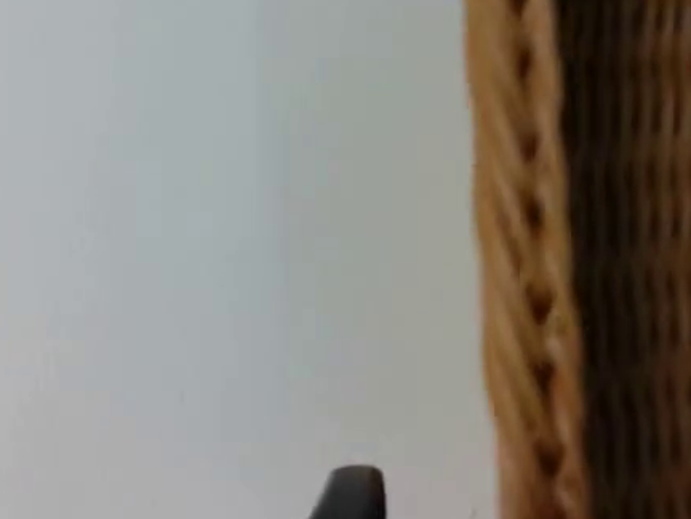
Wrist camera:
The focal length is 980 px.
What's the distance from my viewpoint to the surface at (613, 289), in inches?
~9.1 inches.
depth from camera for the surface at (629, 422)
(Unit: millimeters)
~225 millimeters.
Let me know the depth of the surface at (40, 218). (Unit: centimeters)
~22.4 centimeters.
